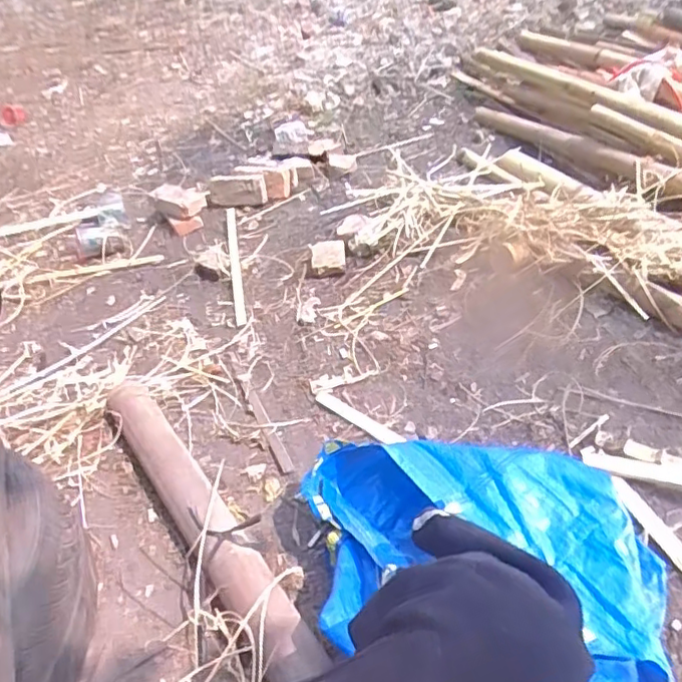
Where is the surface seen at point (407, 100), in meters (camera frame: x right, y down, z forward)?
(0.228, -0.820, 2.059)

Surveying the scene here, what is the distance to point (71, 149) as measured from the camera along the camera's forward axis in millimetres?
2059

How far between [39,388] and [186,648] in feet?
1.99

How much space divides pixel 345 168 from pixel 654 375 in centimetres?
105.0

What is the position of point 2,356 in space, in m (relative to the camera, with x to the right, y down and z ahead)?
(-0.713, 0.033, 1.271)

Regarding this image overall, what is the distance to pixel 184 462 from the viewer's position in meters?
0.95

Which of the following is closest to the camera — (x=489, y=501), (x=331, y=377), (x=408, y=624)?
(x=408, y=624)

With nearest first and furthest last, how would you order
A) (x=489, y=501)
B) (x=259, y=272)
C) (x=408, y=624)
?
(x=408, y=624), (x=489, y=501), (x=259, y=272)

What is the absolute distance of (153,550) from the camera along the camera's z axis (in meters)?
0.91

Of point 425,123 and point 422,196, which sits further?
point 425,123

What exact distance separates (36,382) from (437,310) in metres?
0.81

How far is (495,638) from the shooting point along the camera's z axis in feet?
1.07

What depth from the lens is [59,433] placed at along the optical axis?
107.6 cm

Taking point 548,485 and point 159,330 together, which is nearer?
point 548,485

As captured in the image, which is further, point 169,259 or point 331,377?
point 169,259

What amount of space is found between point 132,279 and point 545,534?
111.2cm

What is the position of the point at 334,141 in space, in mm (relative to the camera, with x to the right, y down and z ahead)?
(-20, -620, 1878)

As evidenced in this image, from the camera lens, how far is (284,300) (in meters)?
1.33

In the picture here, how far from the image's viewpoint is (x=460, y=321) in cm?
124.4

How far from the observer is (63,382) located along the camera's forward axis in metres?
1.19

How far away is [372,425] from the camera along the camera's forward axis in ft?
3.47

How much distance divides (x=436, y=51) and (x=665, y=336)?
171.4 cm

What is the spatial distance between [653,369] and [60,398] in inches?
43.50
